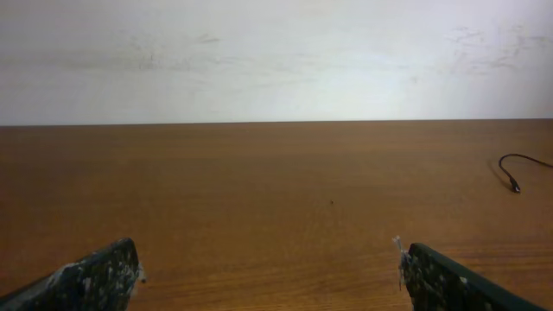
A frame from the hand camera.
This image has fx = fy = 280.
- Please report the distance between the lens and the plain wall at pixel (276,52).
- I'd estimate 56.5 cm.
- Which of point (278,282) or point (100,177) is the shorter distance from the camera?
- Going with point (278,282).
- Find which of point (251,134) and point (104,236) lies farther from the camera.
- That's point (251,134).
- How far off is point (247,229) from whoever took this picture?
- Point (247,229) sits about 33.7 cm away.
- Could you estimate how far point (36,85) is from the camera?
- About 54.2 cm from the camera.
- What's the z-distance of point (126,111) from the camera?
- That's 58.7 cm.
